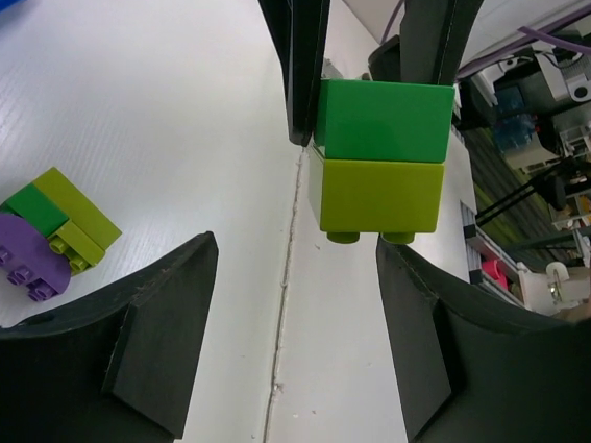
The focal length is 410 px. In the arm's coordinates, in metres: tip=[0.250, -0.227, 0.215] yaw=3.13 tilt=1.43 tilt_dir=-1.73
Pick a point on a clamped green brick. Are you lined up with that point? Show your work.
Clamped green brick: pixel (370, 120)
Where the gripper would land if lowered straight down: (83, 326)
Gap right in the picture ≈ -0.028 m, after correcting for the viewing angle (in raw pixels, the point is right of the landing spot)
Gap up in the picture ≈ 0.009 m
Picture right, in the arm's axes = (cos(yaw), sin(yaw)) = (cos(3.13), sin(3.13)) = (-1.000, 0.012)
Picture up, in the arm's axes = (-sin(yaw), cos(yaw)) = (-0.012, -1.000)
Move = gap right × picture right + gap up × picture up = -0.028 × (-1.000, 0.012) + 0.009 × (-0.012, -1.000) = (0.028, -0.009) m
Target = tip + move = (0.250, -0.227) + (0.028, -0.009) = (0.278, -0.236) m
Distance to move = √(0.028² + (-0.009)²) = 0.029 m
Lined up (within 0.02 m)? 0.029 ≥ 0.02, so no
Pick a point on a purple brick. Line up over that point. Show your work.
Purple brick: pixel (16, 249)
Where the gripper would land if lowered straight down: (83, 326)
Gap right in the picture ≈ -0.057 m
Gap up in the picture ≈ 0.032 m
Picture right, in the arm's axes = (cos(yaw), sin(yaw)) = (cos(3.13), sin(3.13)) = (-1.000, 0.012)
Picture up, in the arm's axes = (-sin(yaw), cos(yaw)) = (-0.012, -1.000)
Move = gap right × picture right + gap up × picture up = -0.057 × (-1.000, 0.012) + 0.032 × (-0.012, -1.000) = (0.057, -0.033) m
Target = tip + move = (0.250, -0.227) + (0.057, -0.033) = (0.307, -0.260) m
Distance to move = √(0.057² + (-0.033)²) = 0.066 m
Lined up to begin with (within 0.02 m)? 0.066 ≥ 0.02, so no
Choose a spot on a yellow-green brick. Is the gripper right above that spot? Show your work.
Yellow-green brick: pixel (53, 185)
Where the gripper would land if lowered straight down: (83, 326)
Gap right in the picture ≈ -0.050 m
Gap up in the picture ≈ 0.079 m
Picture right, in the arm's axes = (cos(yaw), sin(yaw)) = (cos(3.13), sin(3.13)) = (-1.000, 0.012)
Picture up, in the arm's axes = (-sin(yaw), cos(yaw)) = (-0.012, -1.000)
Move = gap right × picture right + gap up × picture up = -0.050 × (-1.000, 0.012) + 0.079 × (-0.012, -1.000) = (0.049, -0.080) m
Target = tip + move = (0.250, -0.227) + (0.049, -0.080) = (0.299, -0.307) m
Distance to move = √(0.049² + (-0.080)²) = 0.094 m
Lined up (within 0.02 m)? 0.094 ≥ 0.02, so no
